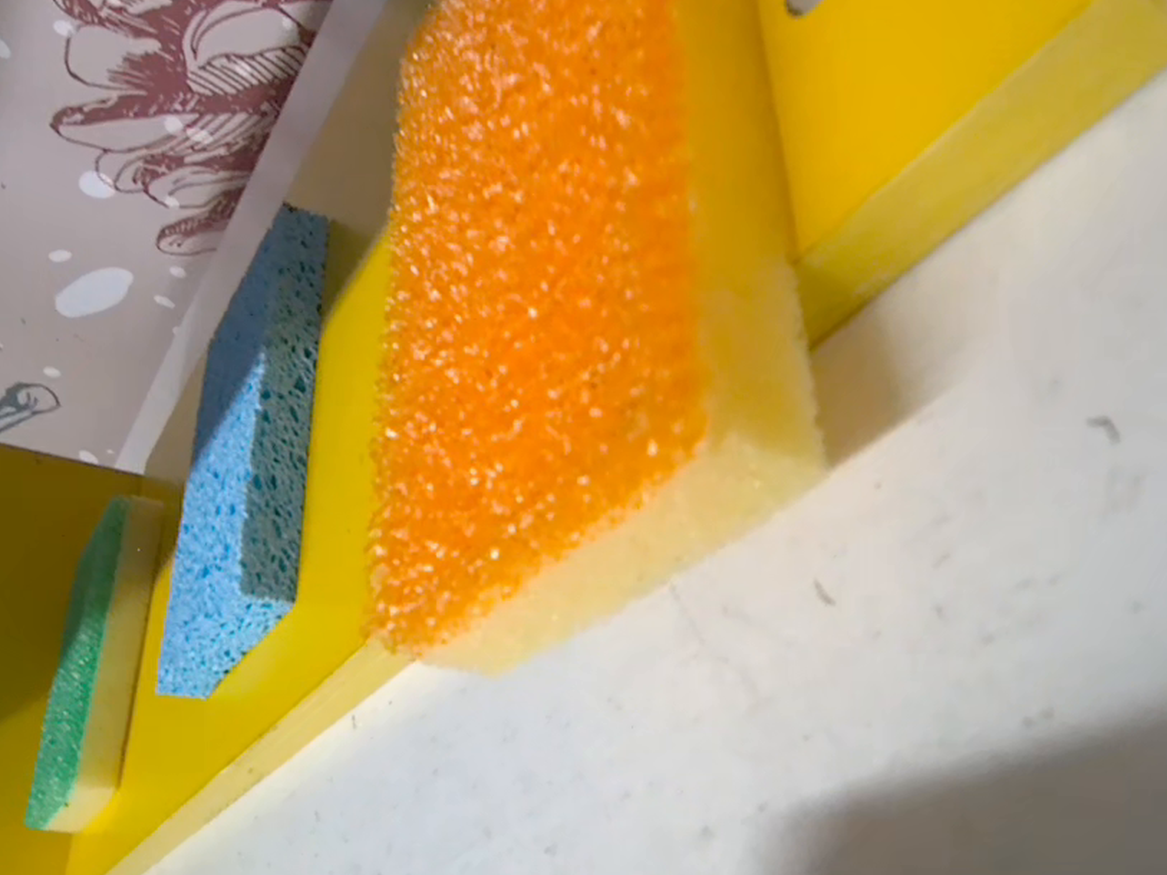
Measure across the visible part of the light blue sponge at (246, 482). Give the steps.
Actual span ≈ 12.8 cm
Edge pixels: (220, 682), (283, 210)
Span in the image = √((283 - 220)² + (682 - 210)²) = 476 px
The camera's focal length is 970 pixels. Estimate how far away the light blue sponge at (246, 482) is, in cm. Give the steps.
Distance = focal length · actual span / span in the image = 970 · 12.8 / 476 = 26.1 cm
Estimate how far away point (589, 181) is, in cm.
11.4
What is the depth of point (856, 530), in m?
0.112
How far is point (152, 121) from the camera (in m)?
0.526
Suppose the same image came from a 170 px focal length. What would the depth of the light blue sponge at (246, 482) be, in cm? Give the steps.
Distance = focal length · actual span / span in the image = 170 · 12.8 / 476 = 4.6 cm
